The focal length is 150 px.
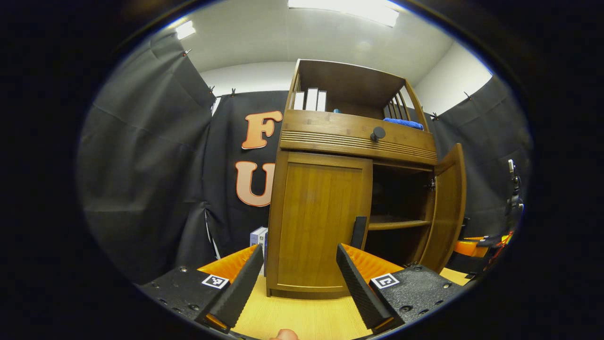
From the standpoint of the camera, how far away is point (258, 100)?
107.3 cm

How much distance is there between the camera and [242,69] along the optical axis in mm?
2140

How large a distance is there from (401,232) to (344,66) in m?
0.990

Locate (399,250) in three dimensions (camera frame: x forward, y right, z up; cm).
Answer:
(50.8, 46.8, -41.6)

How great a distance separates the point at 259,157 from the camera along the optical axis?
37.87 inches

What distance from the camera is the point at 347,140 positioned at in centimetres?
42.3

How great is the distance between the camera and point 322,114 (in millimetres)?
451

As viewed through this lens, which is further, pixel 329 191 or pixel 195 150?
pixel 195 150

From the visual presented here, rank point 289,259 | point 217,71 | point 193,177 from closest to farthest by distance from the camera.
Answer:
1. point 289,259
2. point 193,177
3. point 217,71

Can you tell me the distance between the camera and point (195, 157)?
0.835 metres

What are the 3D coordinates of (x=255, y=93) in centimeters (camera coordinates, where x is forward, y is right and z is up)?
(110.1, -39.7, 77.9)

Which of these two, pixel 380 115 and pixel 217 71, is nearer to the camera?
pixel 380 115

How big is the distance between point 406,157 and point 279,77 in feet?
8.425

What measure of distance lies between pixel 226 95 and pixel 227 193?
3.250 ft

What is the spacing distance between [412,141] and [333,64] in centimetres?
58.3

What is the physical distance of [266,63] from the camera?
214.7cm

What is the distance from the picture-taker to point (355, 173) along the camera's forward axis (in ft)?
1.355
